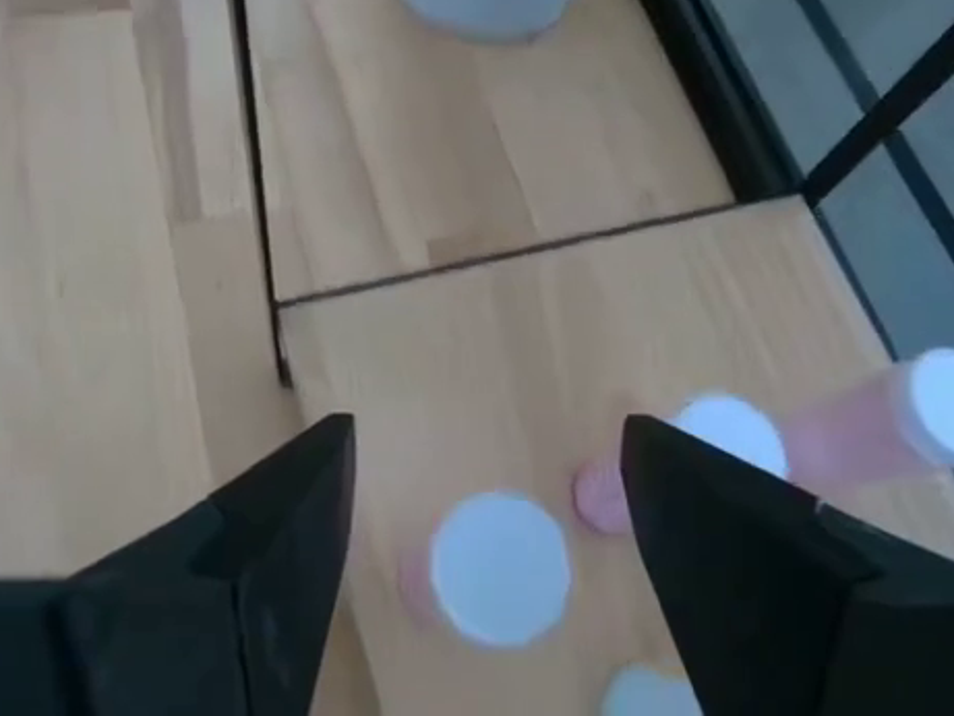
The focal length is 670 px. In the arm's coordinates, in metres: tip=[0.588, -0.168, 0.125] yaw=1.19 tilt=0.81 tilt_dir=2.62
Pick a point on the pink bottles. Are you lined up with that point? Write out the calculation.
Pink bottles: at (495, 563)
Where the gripper would land if it went straight down: (419, 531)
Error right in the image ≈ 0.005 m
Error up in the image ≈ -0.015 m
Image right, in the arm's axes = (cos(yaw), sin(yaw)) = (cos(1.19), sin(1.19)) = (0.372, 0.928)
Image up, in the arm's axes = (-sin(yaw), cos(yaw)) = (-0.928, 0.372)
Move = error right * image right + error up * image up = 0.005 * (0.372, 0.928) + (-0.015) * (-0.928, 0.372) = (0.016, -0.001) m
Target = tip + move = (0.588, -0.168) + (0.016, -0.001) = (0.604, -0.169) m
Distance to move = sqrt(0.016^2 + (-0.001)^2) = 0.016 m
Lined up (within 0.02 m)? 0.016 < 0.02, so yes
